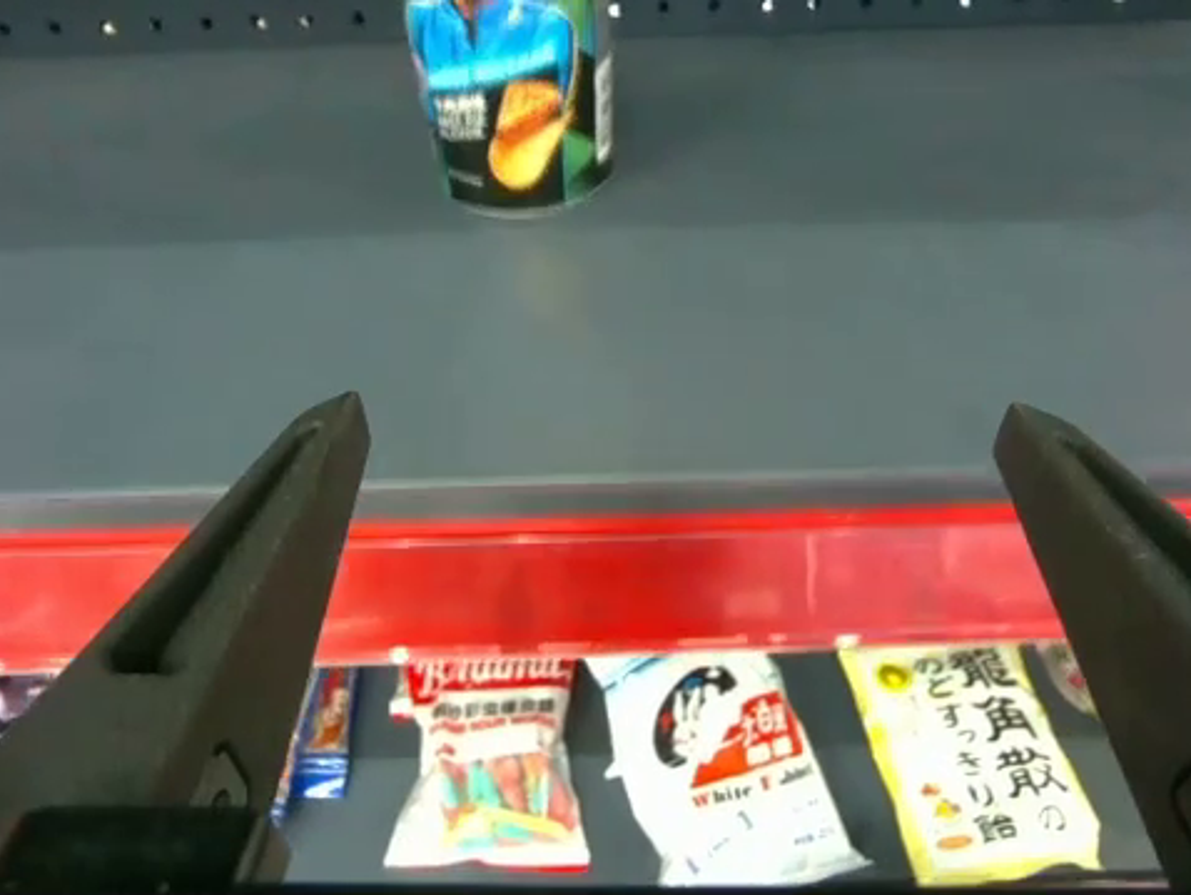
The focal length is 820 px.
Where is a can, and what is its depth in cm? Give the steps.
Pixel: (509, 53)
Edges: (424, 105), (611, 105)
Span in the image = 611 - 424 = 187 px
True span ≈ 5.6 cm
Distance from the camera = focal length × true span / span in the image = 820 × 5.6 / 187 = 24.6 cm
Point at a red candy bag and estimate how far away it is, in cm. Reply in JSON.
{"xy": [492, 801], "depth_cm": 46.5}
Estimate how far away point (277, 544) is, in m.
0.09
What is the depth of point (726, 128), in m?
0.29
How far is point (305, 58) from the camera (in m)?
0.34
